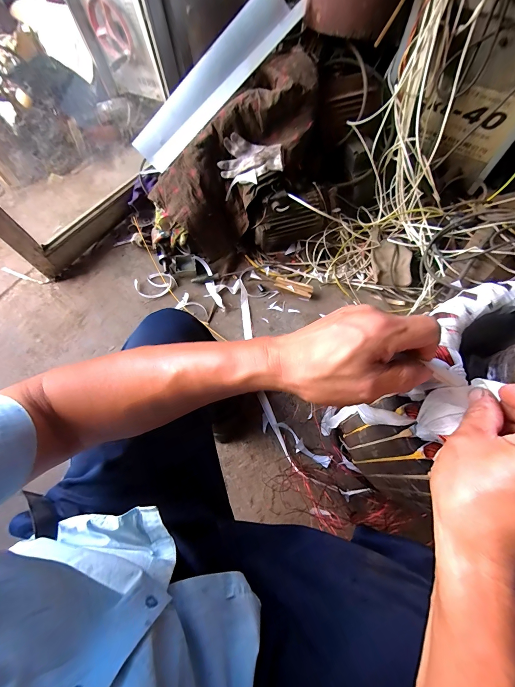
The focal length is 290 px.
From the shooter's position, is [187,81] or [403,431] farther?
[187,81]

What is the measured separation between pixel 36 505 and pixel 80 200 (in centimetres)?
131.6

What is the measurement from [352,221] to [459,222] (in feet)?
1.034

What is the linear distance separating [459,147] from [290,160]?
565 mm

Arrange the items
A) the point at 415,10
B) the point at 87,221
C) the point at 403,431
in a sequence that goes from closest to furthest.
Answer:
the point at 403,431 < the point at 415,10 < the point at 87,221

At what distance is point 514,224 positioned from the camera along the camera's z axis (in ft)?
2.577

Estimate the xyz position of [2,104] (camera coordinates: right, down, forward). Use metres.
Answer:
(-1.120, -1.047, 1.270)

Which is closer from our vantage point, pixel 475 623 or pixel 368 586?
pixel 475 623

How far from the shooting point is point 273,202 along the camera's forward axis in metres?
0.890

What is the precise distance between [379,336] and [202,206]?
0.813 metres

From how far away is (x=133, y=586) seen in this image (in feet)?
0.943

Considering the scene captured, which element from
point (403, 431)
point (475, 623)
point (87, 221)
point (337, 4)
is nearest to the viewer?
point (475, 623)

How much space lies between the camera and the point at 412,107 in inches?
31.56

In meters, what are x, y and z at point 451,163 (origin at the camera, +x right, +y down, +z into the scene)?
(0.653, -0.607, 0.977)

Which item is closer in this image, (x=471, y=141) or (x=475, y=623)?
(x=475, y=623)

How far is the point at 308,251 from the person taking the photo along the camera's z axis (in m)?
1.035

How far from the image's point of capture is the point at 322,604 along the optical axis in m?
0.351

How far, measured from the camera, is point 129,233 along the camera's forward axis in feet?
3.619

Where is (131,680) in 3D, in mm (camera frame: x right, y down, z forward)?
(-97, 261, 225)

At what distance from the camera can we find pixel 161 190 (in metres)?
0.865

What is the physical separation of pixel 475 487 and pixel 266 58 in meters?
1.136

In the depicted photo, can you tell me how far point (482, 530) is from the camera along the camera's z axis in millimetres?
170

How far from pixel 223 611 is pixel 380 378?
0.344 m
